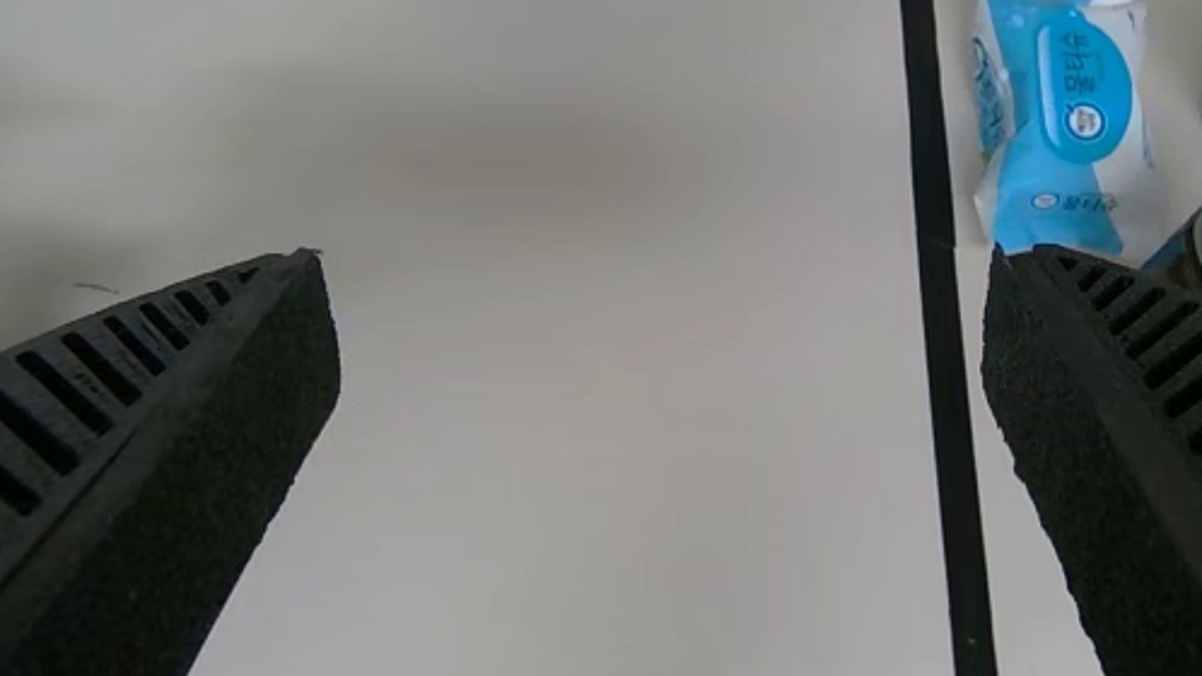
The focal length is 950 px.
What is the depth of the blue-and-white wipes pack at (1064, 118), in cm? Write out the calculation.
Physical size ≈ 7.8 cm
Edge pixels: (980, 121), (1142, 117)
Size in pixels = √((1142 − 980)² + (121 − 117)²) = 162 px
Depth = focal length × physical size / size in pixels = 950 × 7.8 / 162 = 45.7 cm
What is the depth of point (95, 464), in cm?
7.4
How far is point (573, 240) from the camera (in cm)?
47.2
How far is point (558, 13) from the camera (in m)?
0.530
